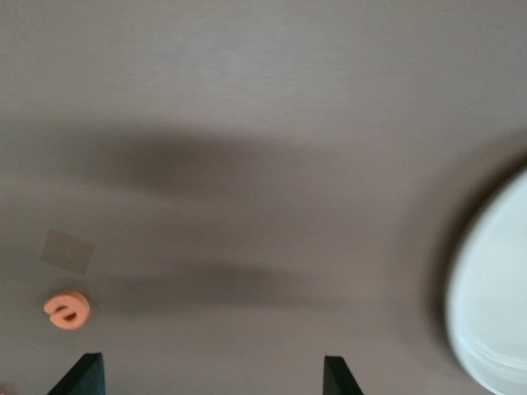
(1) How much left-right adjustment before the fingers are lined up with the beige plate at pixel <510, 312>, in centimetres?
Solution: Roughly 20.3 cm to the right for the beige plate at pixel <510, 312>.
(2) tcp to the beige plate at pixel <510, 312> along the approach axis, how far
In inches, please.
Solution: 3.8 in along the approach axis.
